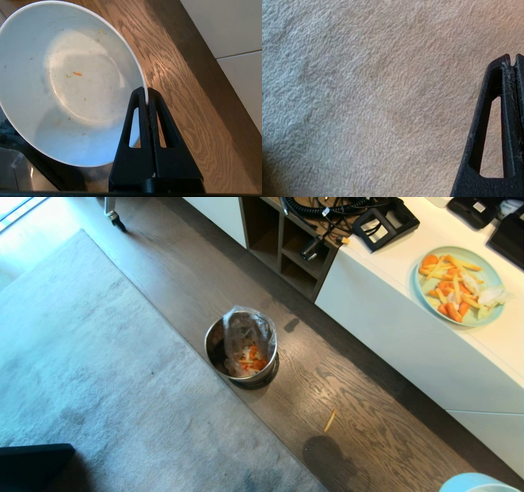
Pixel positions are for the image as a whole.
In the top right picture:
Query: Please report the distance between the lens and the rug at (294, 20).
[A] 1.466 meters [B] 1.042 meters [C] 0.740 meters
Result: C
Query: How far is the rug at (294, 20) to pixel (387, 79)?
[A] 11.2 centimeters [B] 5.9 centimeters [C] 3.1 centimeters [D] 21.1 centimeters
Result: D
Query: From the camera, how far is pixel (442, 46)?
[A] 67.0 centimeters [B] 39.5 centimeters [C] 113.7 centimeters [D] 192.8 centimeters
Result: A
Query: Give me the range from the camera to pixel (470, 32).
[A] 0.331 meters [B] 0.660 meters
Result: B
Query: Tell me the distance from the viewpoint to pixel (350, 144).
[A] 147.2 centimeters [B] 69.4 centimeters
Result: B
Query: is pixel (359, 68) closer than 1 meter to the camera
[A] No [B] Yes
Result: B
